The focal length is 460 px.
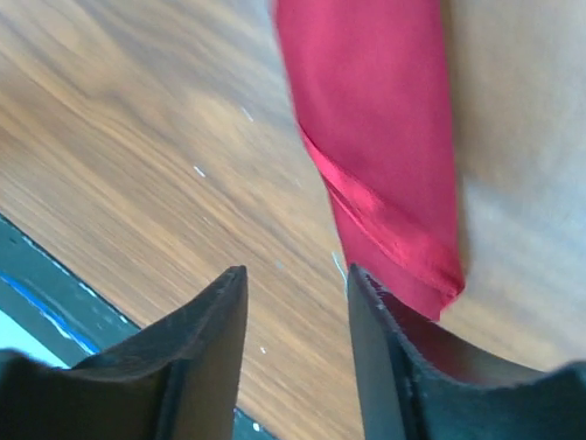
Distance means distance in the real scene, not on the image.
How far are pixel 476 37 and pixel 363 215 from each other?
0.08m

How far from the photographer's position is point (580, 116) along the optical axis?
159mm

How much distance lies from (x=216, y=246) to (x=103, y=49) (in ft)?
0.40

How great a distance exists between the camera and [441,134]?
0.589ft

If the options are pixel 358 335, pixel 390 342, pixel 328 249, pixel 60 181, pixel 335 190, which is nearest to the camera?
pixel 390 342

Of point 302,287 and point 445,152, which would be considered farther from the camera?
point 302,287

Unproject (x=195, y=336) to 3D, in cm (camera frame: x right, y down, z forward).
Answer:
(-1.9, 2.2, 8.8)

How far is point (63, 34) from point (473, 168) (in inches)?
8.59

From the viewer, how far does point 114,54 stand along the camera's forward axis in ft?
0.77

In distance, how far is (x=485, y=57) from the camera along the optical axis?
0.16m

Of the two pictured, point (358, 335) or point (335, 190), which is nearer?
point (358, 335)

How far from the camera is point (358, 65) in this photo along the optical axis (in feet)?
0.59

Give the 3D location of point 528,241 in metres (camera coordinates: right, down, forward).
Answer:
(0.097, 0.009, 0.187)

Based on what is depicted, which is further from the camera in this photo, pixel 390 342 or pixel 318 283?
pixel 318 283

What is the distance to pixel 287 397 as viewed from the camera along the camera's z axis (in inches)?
11.95

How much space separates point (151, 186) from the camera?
0.27 meters

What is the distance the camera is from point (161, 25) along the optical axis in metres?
0.21

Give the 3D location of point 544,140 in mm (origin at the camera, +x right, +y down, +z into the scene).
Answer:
(93, -29, 167)

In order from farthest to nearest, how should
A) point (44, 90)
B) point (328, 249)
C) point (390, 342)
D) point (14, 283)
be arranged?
point (14, 283)
point (44, 90)
point (328, 249)
point (390, 342)

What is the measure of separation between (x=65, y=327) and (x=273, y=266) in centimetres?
22.5

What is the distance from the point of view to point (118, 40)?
23.0cm

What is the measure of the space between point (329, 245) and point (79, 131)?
0.538ft

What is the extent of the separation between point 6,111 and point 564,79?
0.31 metres
